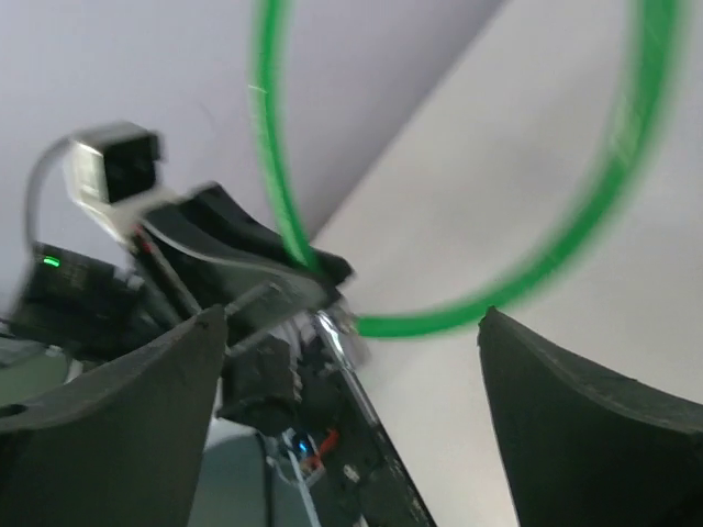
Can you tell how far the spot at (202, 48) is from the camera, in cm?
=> About 57.7 cm.
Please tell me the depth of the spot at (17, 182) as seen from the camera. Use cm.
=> About 58.5 cm.
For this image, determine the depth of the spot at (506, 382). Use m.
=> About 0.121 m.
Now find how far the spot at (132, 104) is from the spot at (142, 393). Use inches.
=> About 23.1 in.
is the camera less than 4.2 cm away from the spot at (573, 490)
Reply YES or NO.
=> NO.
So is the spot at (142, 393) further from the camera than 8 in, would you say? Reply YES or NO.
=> NO.
